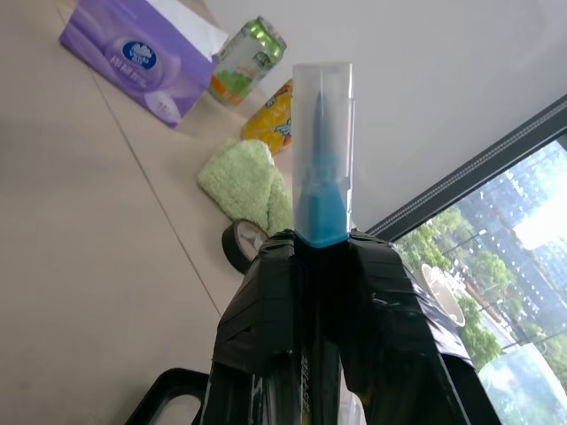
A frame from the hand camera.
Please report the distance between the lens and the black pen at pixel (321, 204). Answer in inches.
2.8 inches, roughly.
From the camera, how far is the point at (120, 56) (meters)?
The depth is 0.289 meters.
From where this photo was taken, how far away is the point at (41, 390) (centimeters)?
Approximately 14.5 centimeters.
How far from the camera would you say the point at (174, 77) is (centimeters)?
Maybe 30.4 centimeters.
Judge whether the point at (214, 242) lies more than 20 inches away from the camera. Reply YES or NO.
NO.
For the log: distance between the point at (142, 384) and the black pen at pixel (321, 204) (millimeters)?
I'd say 156 millimeters.
